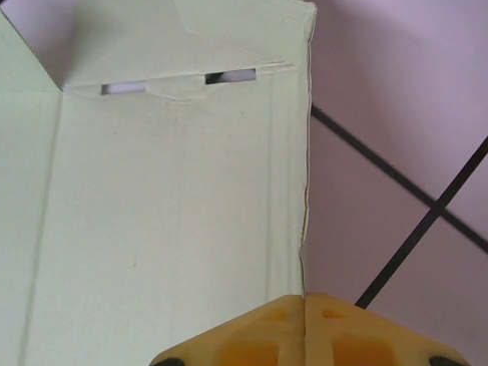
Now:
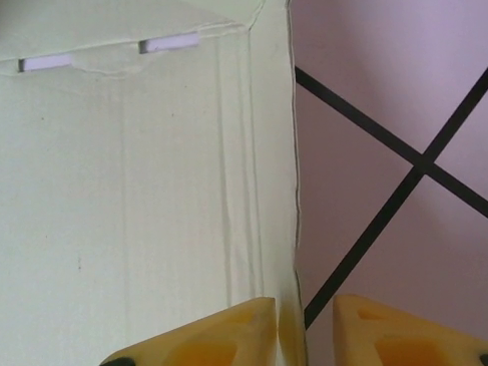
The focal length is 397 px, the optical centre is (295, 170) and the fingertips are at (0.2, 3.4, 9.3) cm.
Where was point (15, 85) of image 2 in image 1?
[97, 106]
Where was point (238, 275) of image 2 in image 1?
[277, 276]
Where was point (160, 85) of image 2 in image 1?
[220, 111]
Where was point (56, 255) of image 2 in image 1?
[117, 253]
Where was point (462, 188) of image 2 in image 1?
[466, 228]
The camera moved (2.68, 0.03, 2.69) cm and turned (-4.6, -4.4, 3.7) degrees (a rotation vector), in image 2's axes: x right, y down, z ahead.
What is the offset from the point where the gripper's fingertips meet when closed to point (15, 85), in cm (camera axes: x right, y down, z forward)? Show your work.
Same point in image 1: (97, 106)
Lens distortion: small
Without the rotation = (97, 106) rotated by (4.6, 4.4, -3.7) degrees = (127, 87)
Parallax in x = 127 - 15 = 112 px
Pixels from centre = 127 - 295 = -168 px
Depth = (focal length * move right - pixels from centre * move ahead) / parallax = (397 * 2.68 - (-168) * 2.69) / 112 = (1063.96 - (-451.92)) / 112 = 1515.88 / 112 = 13.5 cm
Right of the camera = (x - centre x) * depth / focal length = (15 - 295) * 13.5 / 397 = -9.5 cm
Down from the camera = (y - centre y) * depth / focal length = (85 - 170) * 13.5 / 397 = -2.9 cm
From the fingertips = (right, down, depth) - fingertips = (-9.5, -2.9, 13.5) - (0.2, 3.4, 9.3) = (-9.7, -6.3, 4.2) cm
Would the fingertips close on that exact spot? no
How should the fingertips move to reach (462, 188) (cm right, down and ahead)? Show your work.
Same point in image 1: (466, 228)
Lens distortion: small
Without the rotation = (466, 228) rotated by (4.6, 4.4, -3.7) degrees = (504, 185)
Parallax in x = 504 - 462 = 42 px
Pixels from centre = 504 - 295 = 209 px
Depth = (focal length * move right - pixels from centre * move ahead) / parallax = (397 * 2.68 - 209 * 2.69) / 42 = (1063.96 - 562.21) / 42 = 501.75 / 42 = 11.9 cm
Right of the camera = (x - centre x) * depth / focal length = (462 - 295) * 11.9 / 397 = 5.0 cm
Down from the camera = (y - centre y) * depth / focal length = (188 - 170) * 11.9 / 397 = 0.5 cm
From the fingertips = (right, down, depth) - fingertips = (5.0, 0.5, 11.9) - (0.2, 3.4, 9.3) = (4.8, -2.9, 2.6) cm
Would the fingertips close on that exact spot? no
